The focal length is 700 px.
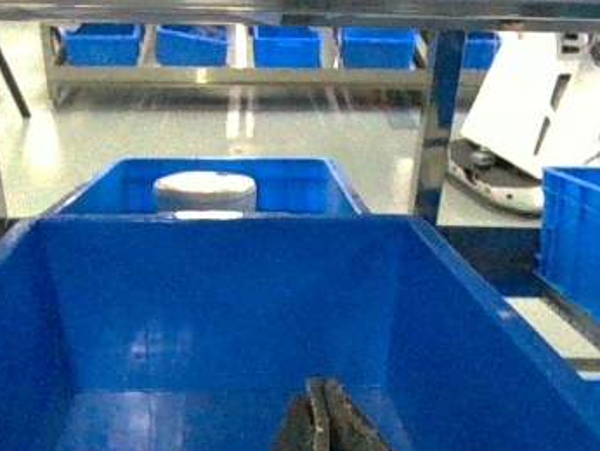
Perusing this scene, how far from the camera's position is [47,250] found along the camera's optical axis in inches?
23.48

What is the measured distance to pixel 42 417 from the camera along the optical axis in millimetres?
556

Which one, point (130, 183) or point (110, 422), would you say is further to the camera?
point (130, 183)

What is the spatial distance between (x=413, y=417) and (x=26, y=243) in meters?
0.346

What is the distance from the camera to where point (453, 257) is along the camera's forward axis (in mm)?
529

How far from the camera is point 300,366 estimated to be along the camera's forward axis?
0.652m

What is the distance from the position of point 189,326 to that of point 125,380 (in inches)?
3.18

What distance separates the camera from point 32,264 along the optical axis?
0.558 metres

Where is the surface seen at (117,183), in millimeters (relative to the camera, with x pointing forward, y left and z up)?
(973, 259, 59)

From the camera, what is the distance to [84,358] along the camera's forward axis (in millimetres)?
628

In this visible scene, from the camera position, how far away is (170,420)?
0.595 m

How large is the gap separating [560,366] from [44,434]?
40.0 centimetres

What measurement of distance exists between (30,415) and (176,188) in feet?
1.477

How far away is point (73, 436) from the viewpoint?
0.568 metres

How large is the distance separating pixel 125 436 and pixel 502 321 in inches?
12.96

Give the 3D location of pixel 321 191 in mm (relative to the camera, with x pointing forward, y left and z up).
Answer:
(1034, -29, 49)

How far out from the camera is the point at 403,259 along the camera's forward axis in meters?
0.620

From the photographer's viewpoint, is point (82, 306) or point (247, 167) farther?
point (247, 167)

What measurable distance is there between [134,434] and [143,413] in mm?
33

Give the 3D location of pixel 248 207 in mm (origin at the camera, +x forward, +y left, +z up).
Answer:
(961, 73, 24)
